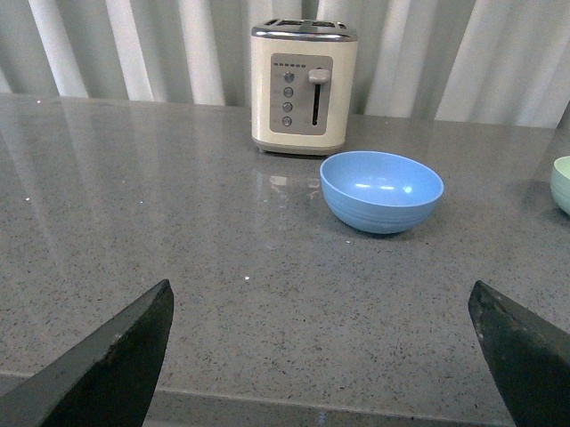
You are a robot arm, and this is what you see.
hand lateral shift for the blue bowl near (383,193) (centimeters; count right as positive): 11.8
the blue bowl depth estimate (centimeters): 45.5
